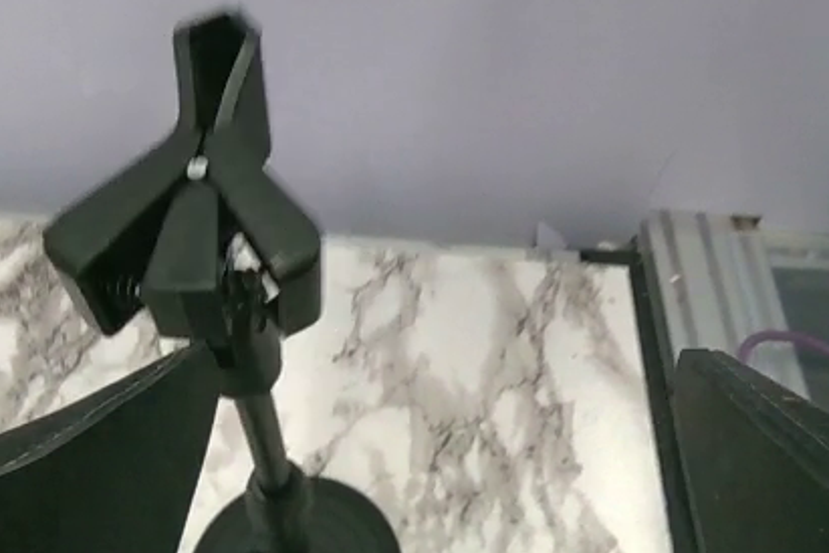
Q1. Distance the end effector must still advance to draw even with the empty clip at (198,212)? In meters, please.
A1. 0.029 m

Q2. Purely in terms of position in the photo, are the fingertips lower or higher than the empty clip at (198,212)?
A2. lower

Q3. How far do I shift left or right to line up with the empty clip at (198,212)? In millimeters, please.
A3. 51 mm left

